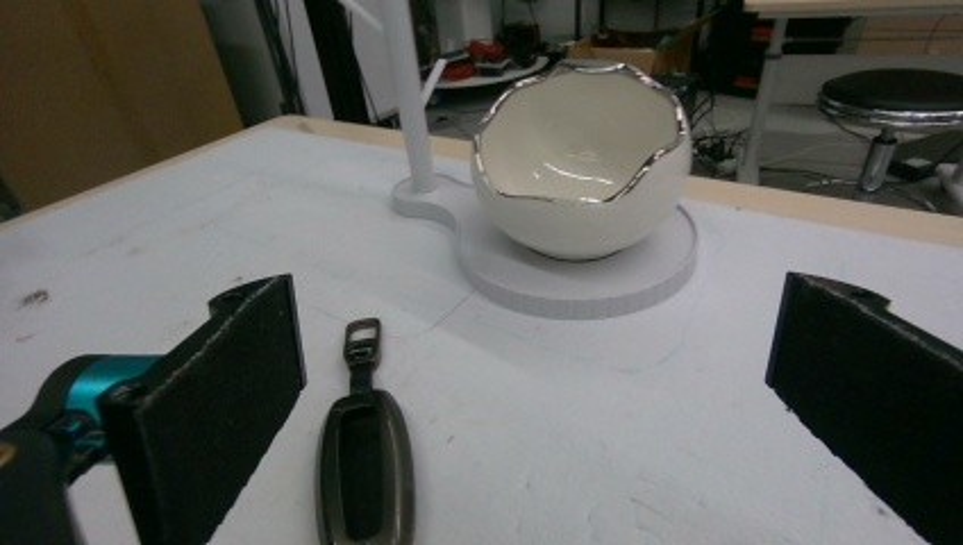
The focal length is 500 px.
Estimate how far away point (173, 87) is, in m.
1.75
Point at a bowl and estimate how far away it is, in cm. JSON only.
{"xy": [582, 141], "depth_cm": 35.2}
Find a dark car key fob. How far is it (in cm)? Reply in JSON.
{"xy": [366, 471], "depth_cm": 21.0}
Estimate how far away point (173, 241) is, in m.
0.42
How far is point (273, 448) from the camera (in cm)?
23.8
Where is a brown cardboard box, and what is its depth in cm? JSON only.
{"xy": [114, 94], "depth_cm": 164.2}
